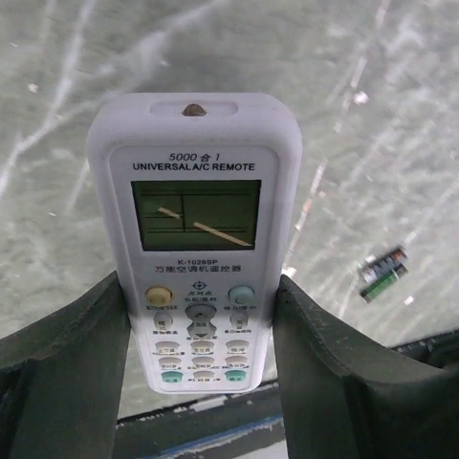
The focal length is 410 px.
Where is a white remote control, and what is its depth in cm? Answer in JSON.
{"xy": [196, 153], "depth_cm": 9.0}
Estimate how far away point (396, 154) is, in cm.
26.4
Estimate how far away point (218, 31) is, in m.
0.172
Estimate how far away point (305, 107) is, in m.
0.214
